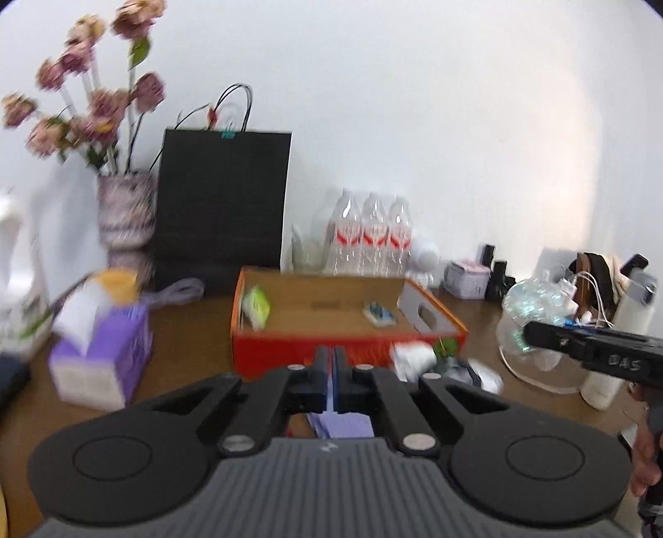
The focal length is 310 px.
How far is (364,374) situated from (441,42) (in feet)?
2.888

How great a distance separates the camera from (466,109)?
679 millimetres

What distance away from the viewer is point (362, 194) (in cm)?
70.5

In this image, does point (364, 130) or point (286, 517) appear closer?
point (286, 517)

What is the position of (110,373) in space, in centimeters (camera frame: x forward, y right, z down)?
(24.8, -22.7, 10.1)

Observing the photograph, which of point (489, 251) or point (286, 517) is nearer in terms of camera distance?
point (286, 517)

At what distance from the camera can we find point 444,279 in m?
0.791

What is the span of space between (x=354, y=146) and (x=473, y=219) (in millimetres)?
376

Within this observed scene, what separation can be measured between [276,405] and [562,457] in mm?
71

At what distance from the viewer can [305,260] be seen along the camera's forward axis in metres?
0.654

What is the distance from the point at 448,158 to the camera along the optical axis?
28.02 inches

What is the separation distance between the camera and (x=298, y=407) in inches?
3.65

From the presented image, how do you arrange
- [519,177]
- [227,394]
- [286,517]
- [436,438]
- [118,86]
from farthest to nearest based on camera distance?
[519,177], [118,86], [227,394], [436,438], [286,517]

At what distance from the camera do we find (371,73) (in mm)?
625

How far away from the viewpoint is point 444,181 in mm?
727

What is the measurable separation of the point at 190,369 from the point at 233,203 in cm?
31.1

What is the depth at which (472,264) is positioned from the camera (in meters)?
0.769

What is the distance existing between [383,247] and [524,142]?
568 millimetres

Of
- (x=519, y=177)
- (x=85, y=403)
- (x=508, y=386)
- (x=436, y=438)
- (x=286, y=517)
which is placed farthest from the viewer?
(x=519, y=177)

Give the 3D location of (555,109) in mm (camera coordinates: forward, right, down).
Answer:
(703, 737, -548)

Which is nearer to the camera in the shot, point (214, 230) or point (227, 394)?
point (227, 394)

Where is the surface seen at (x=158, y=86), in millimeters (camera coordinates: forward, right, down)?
(409, -306, -335)

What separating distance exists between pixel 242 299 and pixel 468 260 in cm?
60.4
